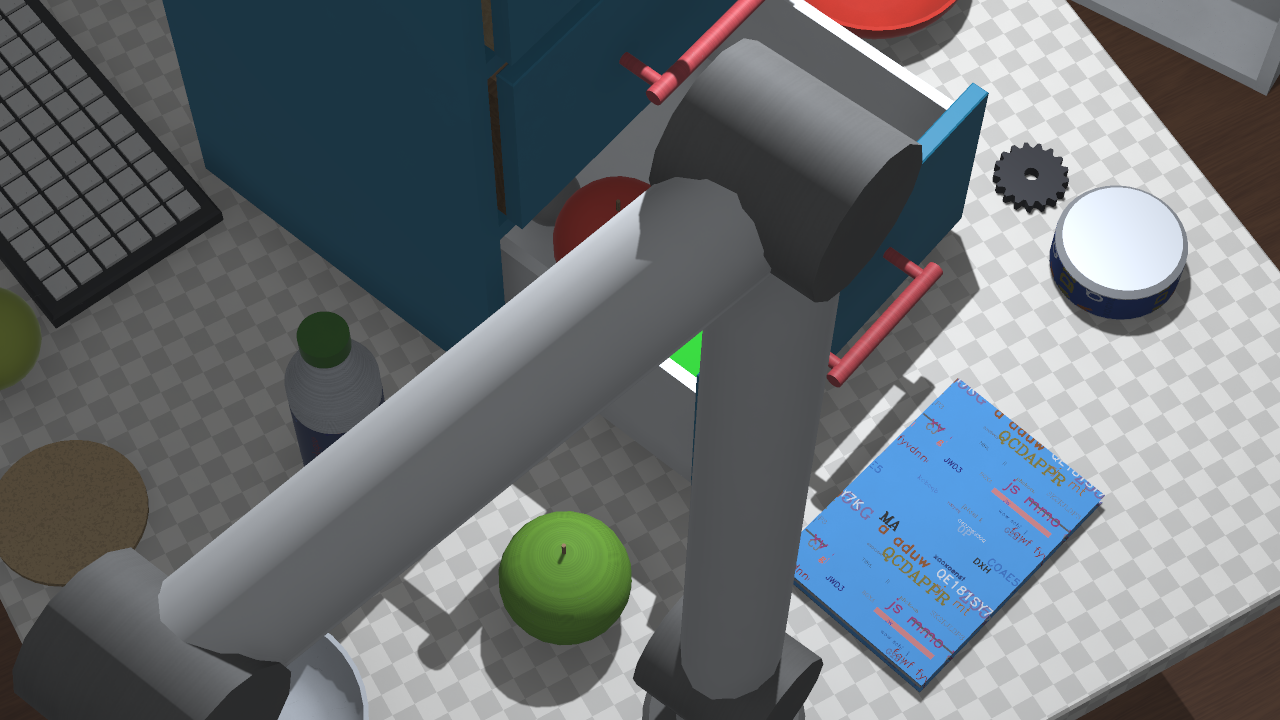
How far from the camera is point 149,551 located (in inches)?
63.21

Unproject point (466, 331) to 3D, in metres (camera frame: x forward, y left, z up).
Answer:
(1.621, 0.107, 0.018)

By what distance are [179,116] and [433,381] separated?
812 millimetres

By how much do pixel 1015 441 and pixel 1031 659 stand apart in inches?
5.56

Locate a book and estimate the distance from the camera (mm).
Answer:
(940, 533), 1602 mm

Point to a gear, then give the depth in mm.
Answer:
(1025,188), 1724 mm

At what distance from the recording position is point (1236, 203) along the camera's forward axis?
9.066 feet

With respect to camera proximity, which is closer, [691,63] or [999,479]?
[691,63]

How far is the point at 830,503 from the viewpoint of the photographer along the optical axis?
1612mm

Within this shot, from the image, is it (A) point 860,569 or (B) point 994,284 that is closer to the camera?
(A) point 860,569

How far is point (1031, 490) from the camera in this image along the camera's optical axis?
1616 mm

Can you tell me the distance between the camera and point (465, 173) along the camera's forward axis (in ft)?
4.745

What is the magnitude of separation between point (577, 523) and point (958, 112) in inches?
13.18

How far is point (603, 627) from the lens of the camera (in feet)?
5.063

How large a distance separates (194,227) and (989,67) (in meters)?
0.544

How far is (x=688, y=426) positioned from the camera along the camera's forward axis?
1.552 metres

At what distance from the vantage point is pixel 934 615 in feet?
5.172

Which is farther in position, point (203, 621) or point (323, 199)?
point (323, 199)

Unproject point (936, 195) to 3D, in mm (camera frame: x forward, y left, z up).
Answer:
(1620, -183, 102)
